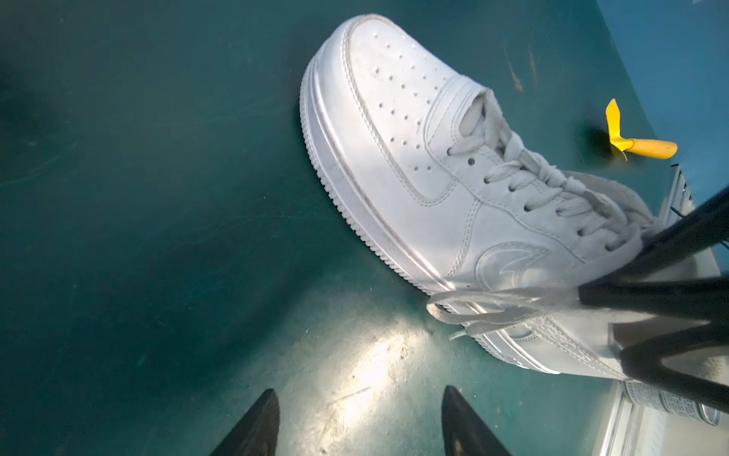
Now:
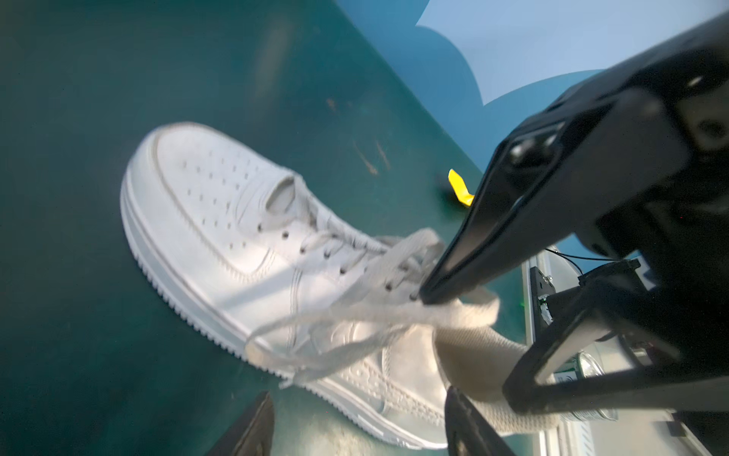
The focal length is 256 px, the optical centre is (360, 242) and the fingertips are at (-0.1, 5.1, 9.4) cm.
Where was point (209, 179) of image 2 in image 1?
[401, 90]
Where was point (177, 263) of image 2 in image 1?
[363, 183]
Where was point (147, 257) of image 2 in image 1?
[330, 170]
